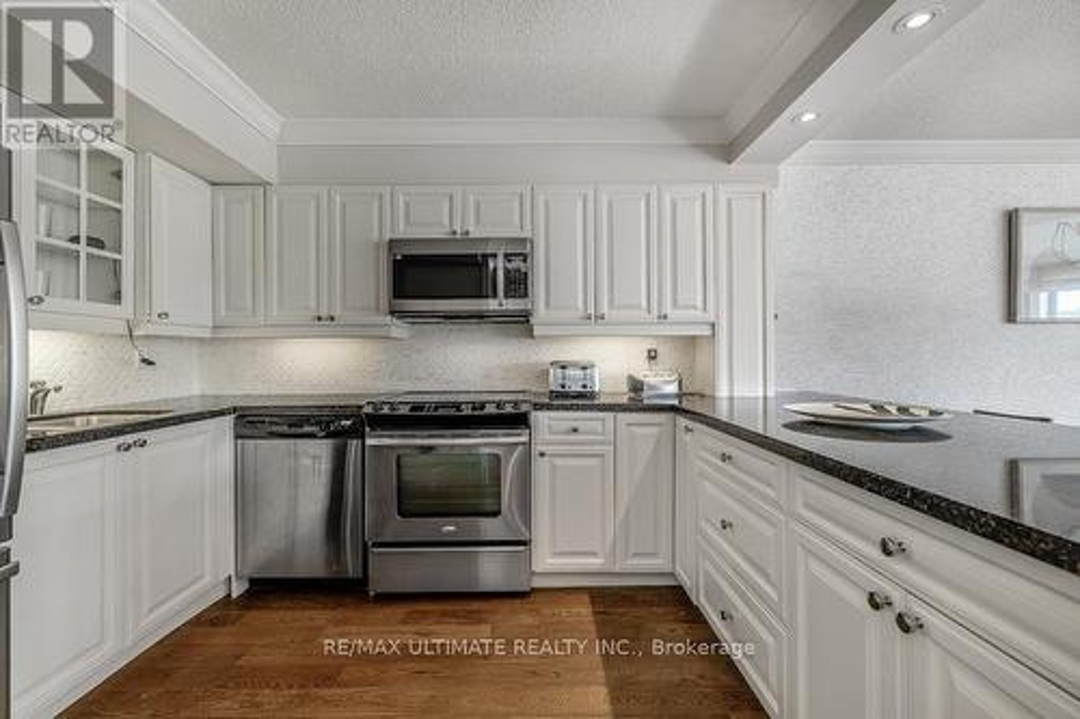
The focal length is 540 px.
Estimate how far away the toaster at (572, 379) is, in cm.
304.1
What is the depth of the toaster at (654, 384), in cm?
289.3
